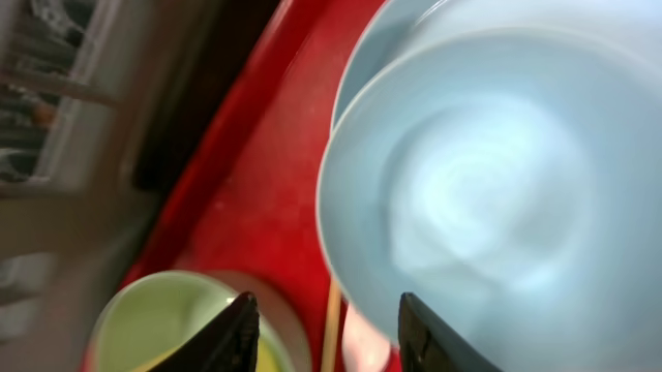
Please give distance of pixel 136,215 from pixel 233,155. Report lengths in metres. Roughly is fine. 0.07 m
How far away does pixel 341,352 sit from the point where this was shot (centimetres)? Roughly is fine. 18 cm
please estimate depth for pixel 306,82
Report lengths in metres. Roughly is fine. 0.18 m
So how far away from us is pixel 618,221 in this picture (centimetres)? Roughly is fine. 14 cm
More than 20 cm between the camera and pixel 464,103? no
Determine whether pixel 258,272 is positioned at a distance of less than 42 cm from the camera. yes
